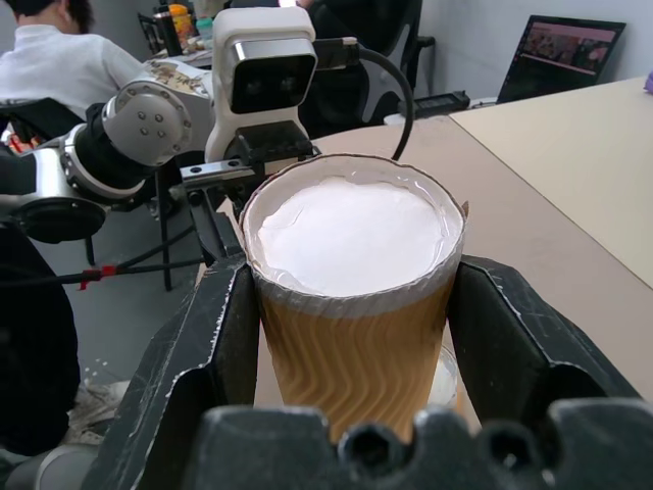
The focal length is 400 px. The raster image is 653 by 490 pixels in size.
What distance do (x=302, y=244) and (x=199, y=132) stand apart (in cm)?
22.4

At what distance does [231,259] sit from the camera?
0.10 metres

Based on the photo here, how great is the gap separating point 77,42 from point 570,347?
131.2 centimetres

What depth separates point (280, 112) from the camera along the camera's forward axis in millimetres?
218

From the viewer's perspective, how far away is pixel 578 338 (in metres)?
0.06

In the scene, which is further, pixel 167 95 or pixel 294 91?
pixel 167 95

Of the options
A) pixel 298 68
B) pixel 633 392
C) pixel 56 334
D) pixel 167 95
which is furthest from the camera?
pixel 56 334

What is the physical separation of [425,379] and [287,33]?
0.16 m

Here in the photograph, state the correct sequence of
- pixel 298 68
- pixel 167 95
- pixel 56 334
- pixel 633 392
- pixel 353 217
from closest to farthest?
pixel 633 392 → pixel 353 217 → pixel 298 68 → pixel 167 95 → pixel 56 334

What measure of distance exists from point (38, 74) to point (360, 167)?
1.28 meters

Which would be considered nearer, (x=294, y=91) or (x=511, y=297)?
(x=511, y=297)

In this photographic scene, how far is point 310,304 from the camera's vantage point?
0.08 metres

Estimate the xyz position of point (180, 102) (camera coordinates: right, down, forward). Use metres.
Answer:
(-0.094, -0.094, 0.271)

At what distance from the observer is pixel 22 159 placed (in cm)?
30.2

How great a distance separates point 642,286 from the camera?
0.32 metres

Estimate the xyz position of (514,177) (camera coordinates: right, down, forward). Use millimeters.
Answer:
(236, -78, 482)

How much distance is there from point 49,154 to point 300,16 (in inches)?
9.20

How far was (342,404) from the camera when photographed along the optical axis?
0.309ft

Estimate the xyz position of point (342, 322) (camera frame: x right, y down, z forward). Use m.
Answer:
(0.005, 0.016, 0.080)

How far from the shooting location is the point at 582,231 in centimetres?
38.4

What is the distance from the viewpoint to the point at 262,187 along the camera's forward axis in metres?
0.11

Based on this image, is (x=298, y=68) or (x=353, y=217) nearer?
(x=353, y=217)

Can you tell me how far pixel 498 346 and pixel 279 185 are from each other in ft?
0.23
